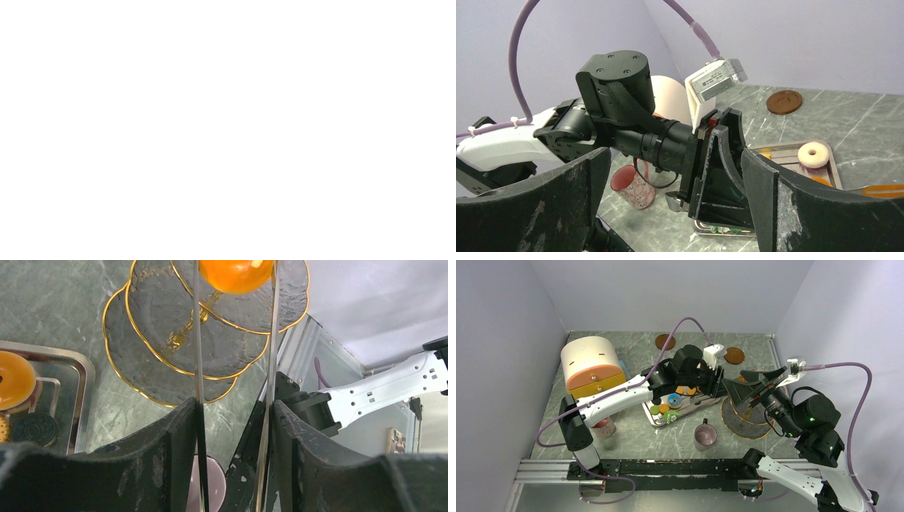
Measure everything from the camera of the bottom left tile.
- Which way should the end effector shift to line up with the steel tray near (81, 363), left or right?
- left
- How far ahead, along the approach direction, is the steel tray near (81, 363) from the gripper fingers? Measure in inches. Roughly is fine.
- 6 inches
